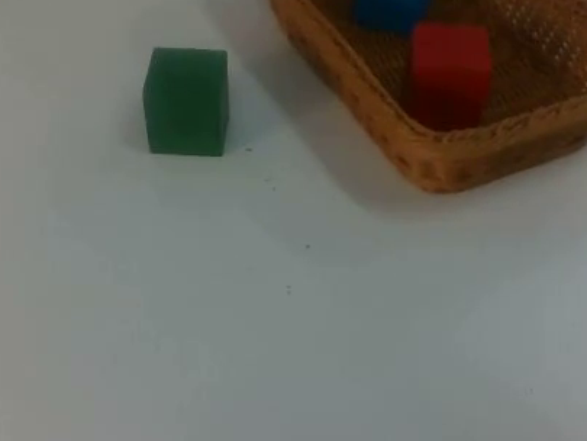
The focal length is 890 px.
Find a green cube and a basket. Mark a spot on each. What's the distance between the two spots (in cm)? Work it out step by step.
Green cube: at (186, 99), depth: about 55.8 cm
Basket: at (512, 154), depth: about 55.6 cm
Gap across the image: about 20.6 cm
Depth gap = 55.8 - 55.6 = 0.2 cm
Straight-line distance = sqrt(gap across the image^2 + depth gap^2) = sqrt(20.6^2 + 0.2^2) = 20.6 cm
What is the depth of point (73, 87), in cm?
63.6
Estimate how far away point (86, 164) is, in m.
0.585
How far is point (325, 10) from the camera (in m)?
0.685
